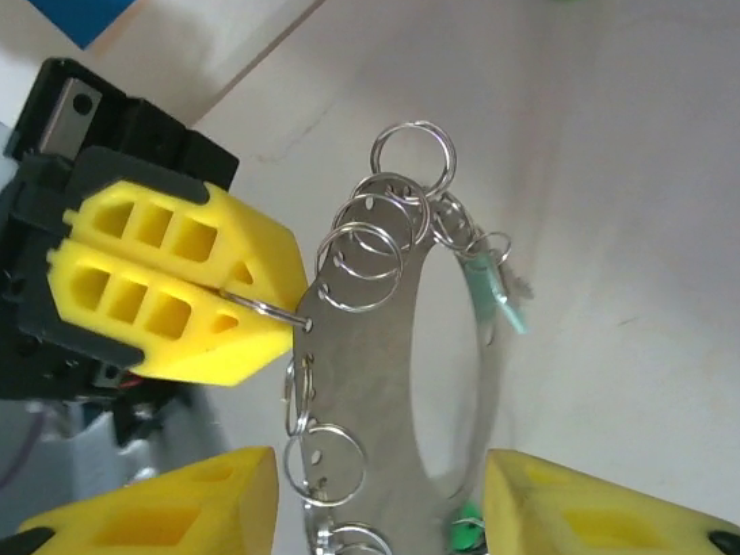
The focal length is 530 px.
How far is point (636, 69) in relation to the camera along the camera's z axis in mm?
339

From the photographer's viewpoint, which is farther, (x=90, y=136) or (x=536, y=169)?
(x=536, y=169)

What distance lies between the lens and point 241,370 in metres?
0.14

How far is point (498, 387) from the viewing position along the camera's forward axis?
27.6 cm

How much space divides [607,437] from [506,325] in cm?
7.9

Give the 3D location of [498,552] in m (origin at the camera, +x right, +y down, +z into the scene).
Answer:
(0.020, 0.044, 0.084)

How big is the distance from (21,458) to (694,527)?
537 mm

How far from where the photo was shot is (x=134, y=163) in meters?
0.14

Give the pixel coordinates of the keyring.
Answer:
(363, 391)

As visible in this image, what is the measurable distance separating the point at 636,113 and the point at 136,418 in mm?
405

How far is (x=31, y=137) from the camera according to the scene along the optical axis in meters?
0.16

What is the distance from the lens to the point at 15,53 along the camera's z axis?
0.56 metres

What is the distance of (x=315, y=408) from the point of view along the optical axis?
0.13 m

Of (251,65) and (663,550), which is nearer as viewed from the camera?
(663,550)

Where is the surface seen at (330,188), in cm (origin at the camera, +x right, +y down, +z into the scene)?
(-3.3, -7.3, 44.1)

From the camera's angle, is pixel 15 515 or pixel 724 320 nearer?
pixel 724 320

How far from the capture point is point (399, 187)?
142mm

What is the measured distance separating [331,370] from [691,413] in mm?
178
